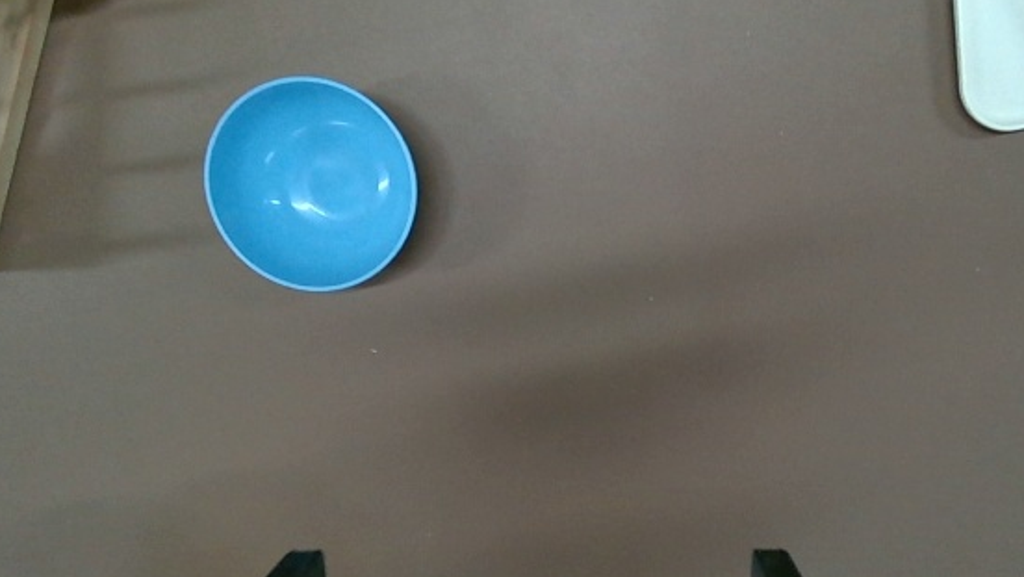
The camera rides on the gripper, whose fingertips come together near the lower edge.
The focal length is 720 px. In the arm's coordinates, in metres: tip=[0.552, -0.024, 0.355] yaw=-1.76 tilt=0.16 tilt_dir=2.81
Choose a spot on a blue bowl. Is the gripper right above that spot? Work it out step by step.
Blue bowl: at (310, 173)
Spot straight below the gripper: (583, 258)
Error right in the picture: about -0.184 m
Error up in the picture: about 0.064 m
Picture right, in the arm's axes = (cos(yaw), sin(yaw)) = (cos(-1.76), sin(-1.76)) = (-0.188, -0.982)
Picture up, in the arm's axes = (-sin(yaw), cos(yaw)) = (0.982, -0.188)
Move = error right * picture right + error up * picture up = -0.184 * (-0.188, -0.982) + 0.064 * (0.982, -0.188) = (0.097, 0.169) m
New position = tip + move = (0.552, -0.024) + (0.097, 0.169) = (0.649, 0.145) m
Length of the move = sqrt(0.097^2 + 0.169^2) = 0.195 m
Lined up (within 0.02 m)? 0.195 >= 0.02, so no
